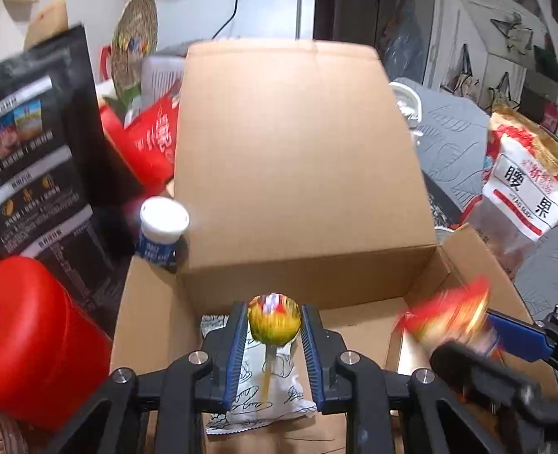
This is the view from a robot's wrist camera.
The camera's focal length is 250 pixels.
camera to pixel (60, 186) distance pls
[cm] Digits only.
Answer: 12.4
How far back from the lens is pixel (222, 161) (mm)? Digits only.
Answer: 192
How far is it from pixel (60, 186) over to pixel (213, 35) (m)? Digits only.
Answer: 0.727
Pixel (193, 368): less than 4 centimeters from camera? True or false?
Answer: False.
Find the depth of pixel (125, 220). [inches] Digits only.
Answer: 7.0
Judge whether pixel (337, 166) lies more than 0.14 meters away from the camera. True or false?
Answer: True.
